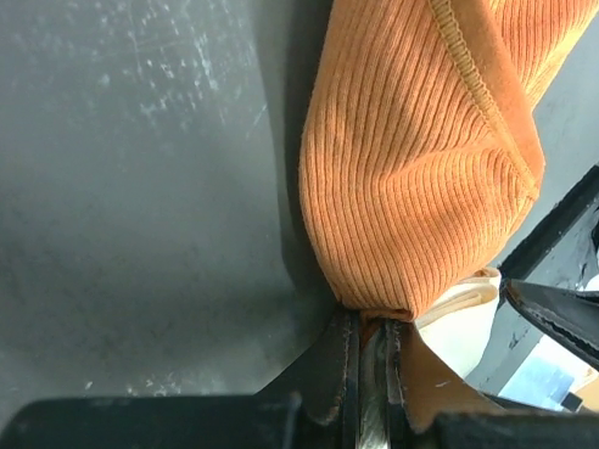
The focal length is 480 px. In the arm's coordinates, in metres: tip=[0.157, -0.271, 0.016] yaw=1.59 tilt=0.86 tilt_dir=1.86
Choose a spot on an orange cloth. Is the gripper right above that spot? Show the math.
Orange cloth: pixel (438, 141)
Spot straight below the gripper: (354, 299)
Offset right in the picture: about 0.003 m
Offset up in the picture: about 0.061 m
Picture right, in the arm's axes = (cos(yaw), sin(yaw)) = (cos(1.59), sin(1.59)) = (-0.019, 1.000)
Picture up, in the arm's axes = (-sin(yaw), cos(yaw)) = (-1.000, -0.019)
Move = offset right * picture right + offset up * picture up = 0.003 * (-0.019, 1.000) + 0.061 * (-1.000, -0.019) = (-0.061, 0.002) m
Goal = tip + move = (0.157, -0.271) + (-0.061, 0.002) = (0.096, -0.269) m
Distance to move = sqrt((-0.061)^2 + 0.002^2) = 0.061 m
Lined up (within 0.02 m)? 0.061 >= 0.02, so no
